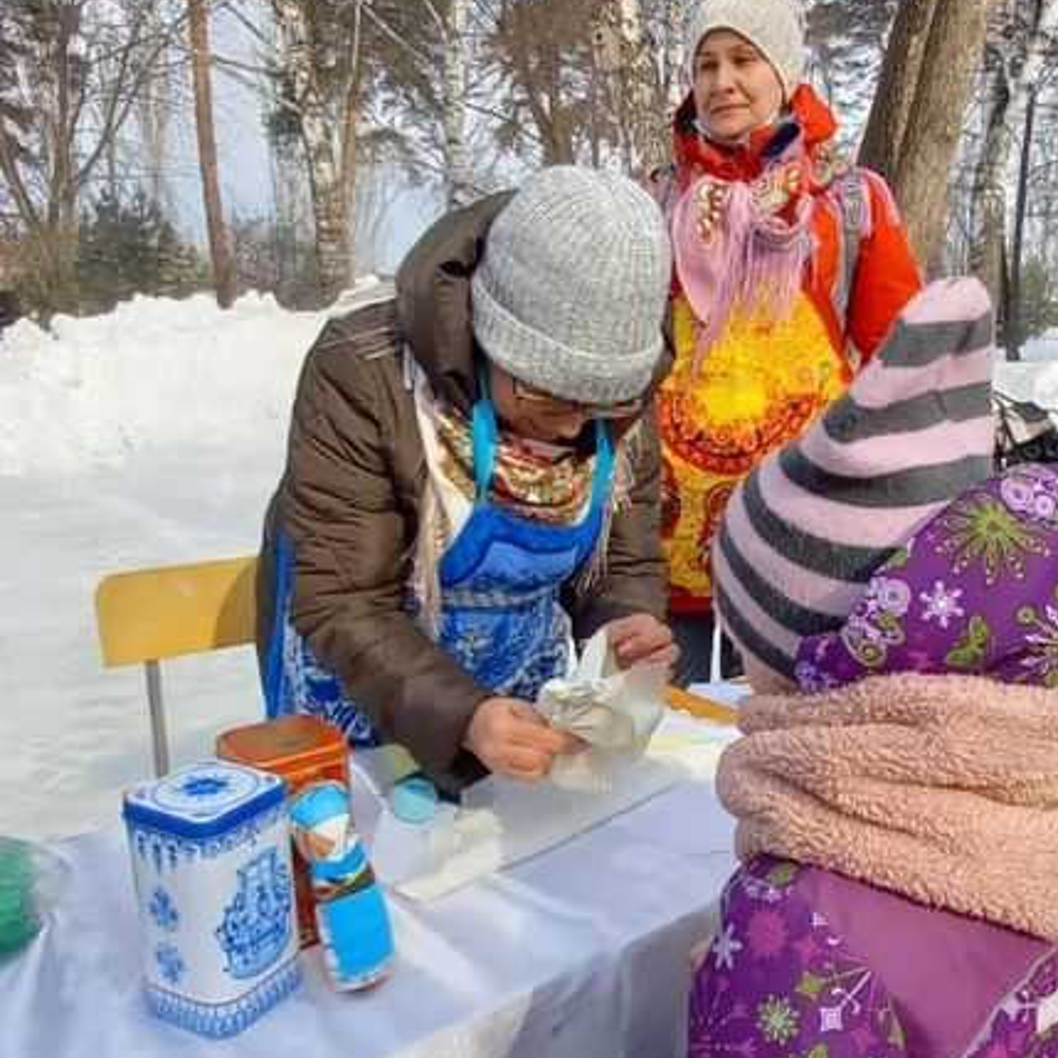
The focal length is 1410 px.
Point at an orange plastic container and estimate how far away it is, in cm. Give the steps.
Pixel: (297, 773)
Edges: (284, 718), (316, 943)
Span in pixels = sqrt((316 - 284)**2 + (943 - 718)**2) = 227 px
Actual span ~ 17.5 cm
Depth = focal length * actual span / span in pixels = 1410 * 17.5 / 227 = 108.7 cm
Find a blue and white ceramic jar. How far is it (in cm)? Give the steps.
Pixel: (213, 893)
Edges: (205, 763), (223, 1039)
Span in pixels = sqrt((223 - 205)**2 + (1039 - 763)**2) = 277 px
Actual span ~ 18.9 cm
Depth = focal length * actual span / span in pixels = 1410 * 18.9 / 277 = 96.2 cm
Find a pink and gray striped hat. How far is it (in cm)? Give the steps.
Pixel: (859, 477)
Edges: (736, 642), (987, 294)
Span in pixels = sqrt((987 - 736)**2 + (642 - 294)**2) = 429 px
Actual span ~ 25.5 cm
Depth = focal length * actual span / span in pixels = 1410 * 25.5 / 429 = 83.8 cm
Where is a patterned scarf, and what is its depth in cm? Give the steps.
Pixel: (750, 213)
Edges: (696, 368), (797, 87)
Span in pixels = sqrt((797 - 696)**2 + (368 - 87)**2) = 299 px
Actual span ~ 42.5 cm
Depth = focal length * actual span / span in pixels = 1410 * 42.5 / 299 = 200.4 cm
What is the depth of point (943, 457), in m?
0.836
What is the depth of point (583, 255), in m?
1.188
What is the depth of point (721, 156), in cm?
207.3
